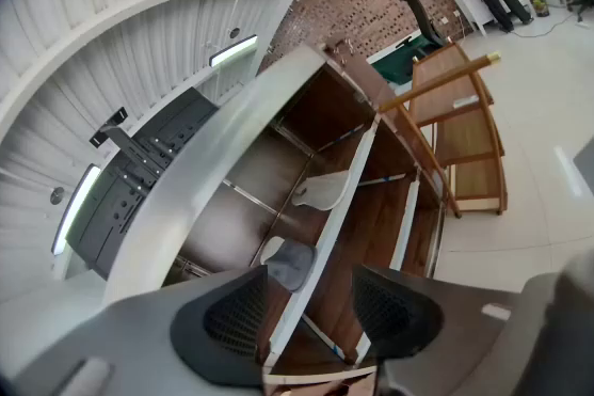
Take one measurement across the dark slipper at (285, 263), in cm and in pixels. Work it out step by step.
Physical size: about 9.5 cm
Endpoints: (277, 281), (297, 242)
Size in pixels = sqrt((297 - 277)^2 + (281 - 242)^2) = 44 px
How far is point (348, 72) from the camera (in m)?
0.454
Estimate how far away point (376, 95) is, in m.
0.561
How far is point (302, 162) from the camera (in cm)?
79.5
